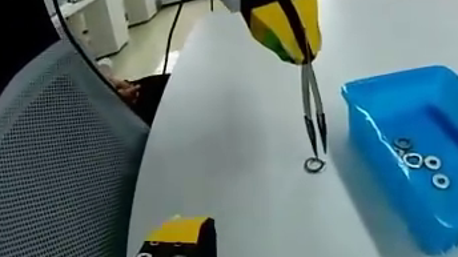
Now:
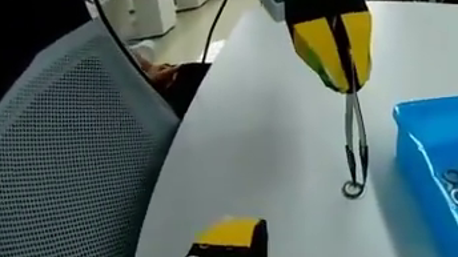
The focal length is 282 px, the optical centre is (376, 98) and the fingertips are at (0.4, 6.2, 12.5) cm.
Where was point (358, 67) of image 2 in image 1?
[310, 40]
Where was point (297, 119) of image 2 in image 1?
[256, 114]
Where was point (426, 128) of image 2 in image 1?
[374, 102]
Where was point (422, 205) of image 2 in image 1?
[379, 172]
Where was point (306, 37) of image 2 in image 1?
[263, 18]
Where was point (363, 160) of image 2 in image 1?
[322, 130]
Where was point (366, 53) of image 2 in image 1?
[316, 27]
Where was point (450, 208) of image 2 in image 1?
[404, 171]
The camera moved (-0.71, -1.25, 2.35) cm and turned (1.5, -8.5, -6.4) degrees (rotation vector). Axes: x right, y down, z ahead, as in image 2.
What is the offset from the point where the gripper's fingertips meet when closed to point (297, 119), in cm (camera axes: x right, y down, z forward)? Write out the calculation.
Match in image 1: (256, 114)
Lens distortion: small
With the camera's turn undone = (256, 114) rotated by (-1.5, 8.5, 6.4) degrees = (301, 110)
Parallax in y = 110 - 119 = -9 px, too small to triangulate
Depth ≈ 29.6 cm
Right of the camera ≈ -8.5 cm
Down from the camera ≈ 2.2 cm
From the fingertips = (right, down, depth) - fingertips = (-8.5, 2.2, 29.6) - (0.4, 6.2, 12.5) = (-8.9, -4.0, 17.1) cm
Between the fingers? no
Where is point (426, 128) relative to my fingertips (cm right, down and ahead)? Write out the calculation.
Match in image 1: (374, 102)
Lens distortion: too large to triangulate
Depth ≈ 25.5 cm
Right of the camera = (x - centre x) · depth / focal length = (426 - 376) · 25.5 / 282 = 4.5 cm
Down from the camera = (y - centre y) · depth / focal length = (128 - 98) · 25.5 / 282 = 2.7 cm
From the fingertips = (right, down, depth) - fingertips = (4.5, 2.7, 25.5) - (0.4, 6.2, 12.5) = (4.1, -3.5, 13.0) cm
Between the fingers? no
